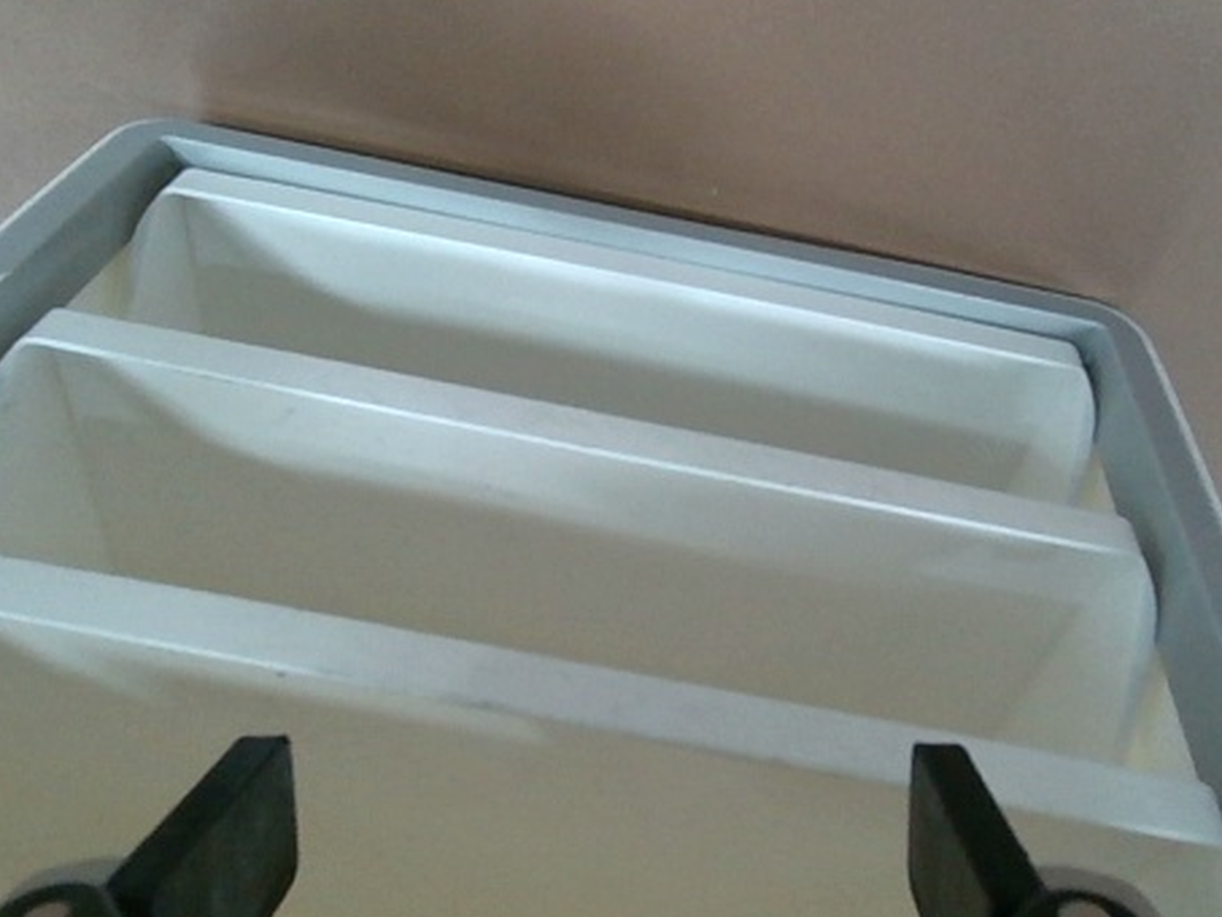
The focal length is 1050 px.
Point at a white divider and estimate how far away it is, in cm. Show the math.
Position in the image: (557, 319)
Endpoints: (137, 237), (1090, 426)
Size in the image = √((1090 − 137)² + (426 − 237)²) = 972 px
True size ≈ 25.1 cm
Depth = focal length × true size ÷ size in the image = 1050 × 25.1 ÷ 972 = 27.1 cm
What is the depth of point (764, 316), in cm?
28.2
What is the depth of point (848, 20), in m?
0.25
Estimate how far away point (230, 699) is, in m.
0.18
